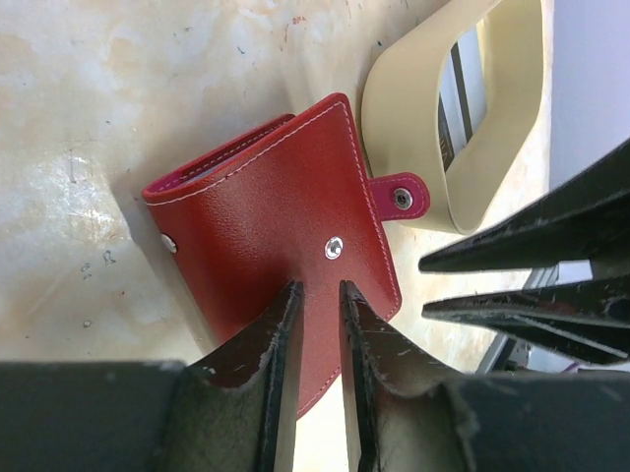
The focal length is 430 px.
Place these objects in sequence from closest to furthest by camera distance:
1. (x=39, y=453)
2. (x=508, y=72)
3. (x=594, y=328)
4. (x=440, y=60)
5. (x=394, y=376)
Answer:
1. (x=39, y=453)
2. (x=394, y=376)
3. (x=594, y=328)
4. (x=440, y=60)
5. (x=508, y=72)

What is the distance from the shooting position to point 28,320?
108 mm

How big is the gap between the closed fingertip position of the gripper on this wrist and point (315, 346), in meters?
0.027

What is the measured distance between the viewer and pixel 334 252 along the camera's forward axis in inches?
6.29

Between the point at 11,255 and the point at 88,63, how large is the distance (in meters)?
0.053

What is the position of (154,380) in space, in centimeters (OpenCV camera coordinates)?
(-1.3, 1.1, 3.3)

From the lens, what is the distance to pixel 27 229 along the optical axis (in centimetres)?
10.5

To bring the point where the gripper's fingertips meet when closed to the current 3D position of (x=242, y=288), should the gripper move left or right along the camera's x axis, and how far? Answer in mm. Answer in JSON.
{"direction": "left", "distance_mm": 24}

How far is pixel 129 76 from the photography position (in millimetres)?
121

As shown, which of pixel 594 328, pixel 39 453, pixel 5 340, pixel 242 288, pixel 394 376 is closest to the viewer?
pixel 39 453

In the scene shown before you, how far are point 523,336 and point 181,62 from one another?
0.172 m

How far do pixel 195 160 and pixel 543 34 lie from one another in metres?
0.283

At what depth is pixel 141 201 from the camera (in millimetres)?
128

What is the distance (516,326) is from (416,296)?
0.105m

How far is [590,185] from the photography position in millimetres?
148

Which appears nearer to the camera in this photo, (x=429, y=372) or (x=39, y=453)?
(x=39, y=453)

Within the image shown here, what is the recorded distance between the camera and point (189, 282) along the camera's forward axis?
13.3 cm

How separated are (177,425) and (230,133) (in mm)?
131

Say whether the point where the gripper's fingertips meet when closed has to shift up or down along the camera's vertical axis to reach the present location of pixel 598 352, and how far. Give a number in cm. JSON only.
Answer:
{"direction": "down", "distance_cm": 2.9}

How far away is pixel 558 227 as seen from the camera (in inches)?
6.22

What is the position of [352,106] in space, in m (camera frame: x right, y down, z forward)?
(0.018, -0.063, 0.205)

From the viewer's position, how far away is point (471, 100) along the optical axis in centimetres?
29.9

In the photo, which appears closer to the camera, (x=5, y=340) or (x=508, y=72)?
(x=5, y=340)

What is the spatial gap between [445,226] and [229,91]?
12.0 cm

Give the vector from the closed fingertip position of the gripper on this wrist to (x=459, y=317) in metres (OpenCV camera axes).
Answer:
(0.061, 0.016, 0.033)

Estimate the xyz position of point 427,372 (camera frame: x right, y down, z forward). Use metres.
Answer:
(0.019, 0.024, 0.073)

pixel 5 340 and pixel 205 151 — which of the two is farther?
pixel 205 151
